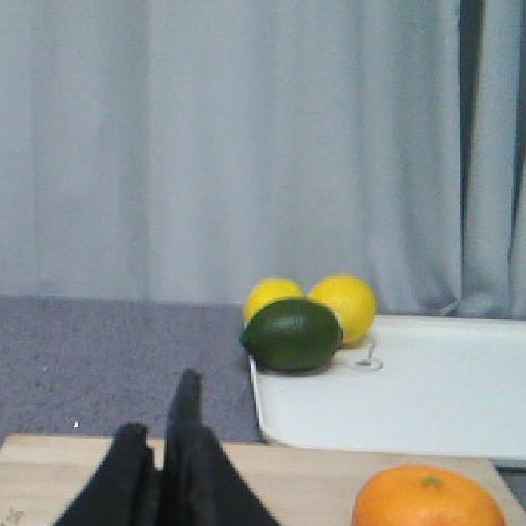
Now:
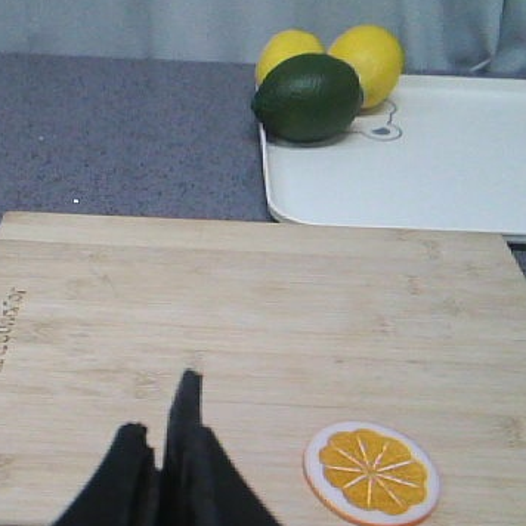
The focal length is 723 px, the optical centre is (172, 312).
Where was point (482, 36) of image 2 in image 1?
[446, 284]
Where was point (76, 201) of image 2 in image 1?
[76, 426]
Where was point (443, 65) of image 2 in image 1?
[415, 307]
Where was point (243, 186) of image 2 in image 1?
[235, 411]
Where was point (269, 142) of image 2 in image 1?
[259, 372]
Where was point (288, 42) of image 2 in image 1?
[272, 288]
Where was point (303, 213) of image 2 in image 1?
[294, 436]
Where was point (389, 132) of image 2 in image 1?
[370, 364]
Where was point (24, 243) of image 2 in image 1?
[24, 464]
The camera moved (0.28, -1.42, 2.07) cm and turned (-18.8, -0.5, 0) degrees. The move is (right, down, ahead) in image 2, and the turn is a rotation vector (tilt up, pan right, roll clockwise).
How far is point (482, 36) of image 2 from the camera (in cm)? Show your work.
Same point in image 1: (446, 284)
Lens distortion: small
Corrected for the turn = (446, 284) rotated by (18.8, 0.5, 0) degrees = (473, 34)
Disparity in x = 473 - 482 = -9 px, too small to triangulate
Depth ≈ 72.6 cm
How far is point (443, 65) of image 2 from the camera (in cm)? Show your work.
Same point in image 1: (415, 307)
Lens distortion: small
Corrected for the turn = (415, 307) rotated by (18.8, 0.5, 0) degrees = (437, 60)
Disparity in x = 437 - 443 = -6 px, too small to triangulate
Depth ≈ 75.6 cm
